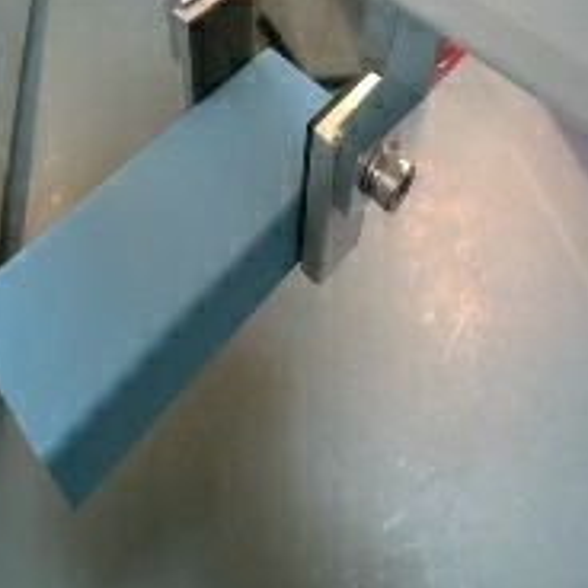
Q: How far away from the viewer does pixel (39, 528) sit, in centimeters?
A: It's roughly 15 centimeters from the lens.
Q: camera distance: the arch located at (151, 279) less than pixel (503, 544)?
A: Yes
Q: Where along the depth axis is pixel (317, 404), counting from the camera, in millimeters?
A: I'd say 185 millimeters.
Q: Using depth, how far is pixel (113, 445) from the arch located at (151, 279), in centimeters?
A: They're about 3 centimeters apart.
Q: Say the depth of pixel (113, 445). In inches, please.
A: I'd say 5 inches.
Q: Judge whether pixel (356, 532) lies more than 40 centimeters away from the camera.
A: No
